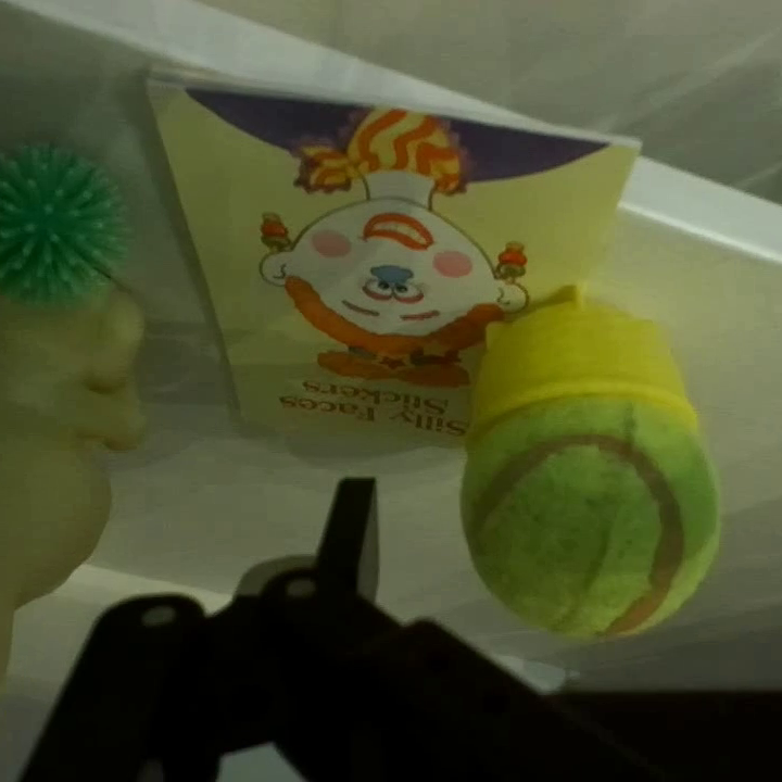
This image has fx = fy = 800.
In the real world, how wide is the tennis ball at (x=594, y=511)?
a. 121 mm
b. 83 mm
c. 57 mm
c.
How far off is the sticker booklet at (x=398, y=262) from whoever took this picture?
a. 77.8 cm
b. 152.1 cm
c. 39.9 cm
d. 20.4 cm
d.
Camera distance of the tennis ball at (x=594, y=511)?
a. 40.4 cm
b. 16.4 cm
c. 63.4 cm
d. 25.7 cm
b.
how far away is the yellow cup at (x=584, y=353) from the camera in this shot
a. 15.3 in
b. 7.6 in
b.
